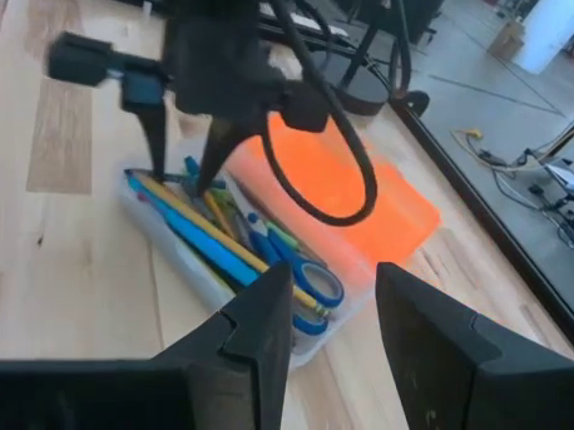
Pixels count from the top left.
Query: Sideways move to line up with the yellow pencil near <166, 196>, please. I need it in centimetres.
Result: It comes to 11.5 centimeters to the left.
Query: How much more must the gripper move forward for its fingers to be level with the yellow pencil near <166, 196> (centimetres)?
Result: 21.3 centimeters ahead.
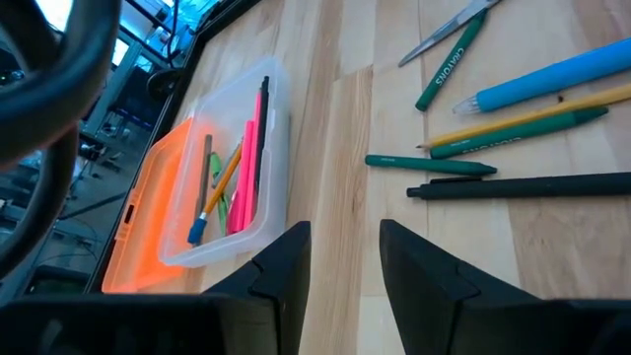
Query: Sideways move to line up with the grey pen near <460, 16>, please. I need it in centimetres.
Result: It comes to 9.9 centimeters to the right.
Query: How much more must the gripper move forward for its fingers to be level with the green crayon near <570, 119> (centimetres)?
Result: 6.6 centimeters ahead.
